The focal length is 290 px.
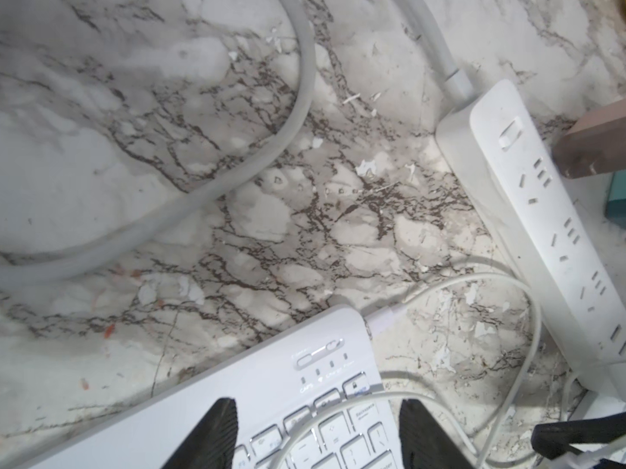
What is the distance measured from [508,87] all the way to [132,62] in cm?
18.4

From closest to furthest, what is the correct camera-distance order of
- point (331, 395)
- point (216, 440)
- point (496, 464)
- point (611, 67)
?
point (216, 440) → point (331, 395) → point (496, 464) → point (611, 67)

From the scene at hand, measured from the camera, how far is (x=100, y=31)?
123 mm

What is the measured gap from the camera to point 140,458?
120mm

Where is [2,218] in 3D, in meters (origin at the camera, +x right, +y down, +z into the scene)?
(-0.118, -0.006, 0.112)

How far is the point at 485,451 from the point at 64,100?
0.284 meters

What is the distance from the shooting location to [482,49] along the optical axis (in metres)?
0.186

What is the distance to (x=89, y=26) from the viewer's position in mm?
122

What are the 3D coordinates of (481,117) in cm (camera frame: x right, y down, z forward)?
(8.8, -5.7, 15.2)

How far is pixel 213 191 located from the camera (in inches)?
5.26

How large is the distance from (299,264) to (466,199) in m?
0.114

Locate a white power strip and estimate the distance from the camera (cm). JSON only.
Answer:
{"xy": [546, 234], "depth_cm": 16.7}

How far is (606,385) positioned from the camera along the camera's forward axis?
0.196m

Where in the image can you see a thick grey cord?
[291,118]

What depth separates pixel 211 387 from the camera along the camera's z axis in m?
0.129

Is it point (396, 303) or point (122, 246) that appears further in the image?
point (396, 303)

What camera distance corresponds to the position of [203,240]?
0.134m

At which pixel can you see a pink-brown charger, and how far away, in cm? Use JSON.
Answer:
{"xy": [608, 140], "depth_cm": 17.5}

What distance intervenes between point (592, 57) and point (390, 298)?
0.234 meters

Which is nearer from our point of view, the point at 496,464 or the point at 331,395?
the point at 331,395
